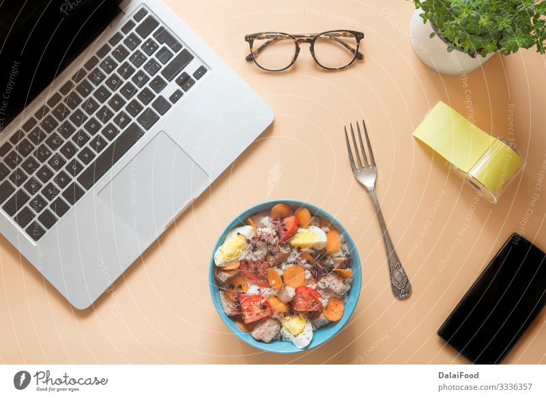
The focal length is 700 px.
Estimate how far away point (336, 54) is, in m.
0.804
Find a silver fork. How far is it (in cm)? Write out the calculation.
Location: (369, 183)
Edge pixels: (351, 124), (403, 299)
Size in pixels = √((403 − 351)² + (299 − 124)²) = 183 px
Actual size ≈ 20.5 cm
Depth = focal length × actual size / size in pixels = 700 × 20.5 / 183 = 78.4 cm
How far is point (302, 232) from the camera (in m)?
0.746
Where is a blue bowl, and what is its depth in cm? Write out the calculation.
Location: (318, 333)
Edge pixels: (274, 201), (304, 349)
Size in pixels = √((304 − 274)² + (349 − 201)²) = 151 px
Actual size ≈ 15.9 cm
Depth = focal length × actual size / size in pixels = 700 × 15.9 / 151 = 73.7 cm
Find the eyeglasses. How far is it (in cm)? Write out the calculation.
Location: (319, 49)
Edge pixels: (251, 50), (357, 48)
Size in pixels = √((357 − 251)² + (50 − 48)²) = 106 px
Actual size ≈ 12.3 cm
Depth = focal length × actual size / size in pixels = 700 × 12.3 / 106 = 81.2 cm
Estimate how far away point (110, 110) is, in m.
0.768
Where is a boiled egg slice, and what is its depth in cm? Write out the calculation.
Location: (309, 238)
Edge pixels: (290, 239), (325, 238)
Size in pixels = √((325 − 290)² + (239 − 238)²) = 35 px
Actual size ≈ 3.8 cm
Depth = focal length × actual size / size in pixels = 700 × 3.8 / 35 = 76.0 cm
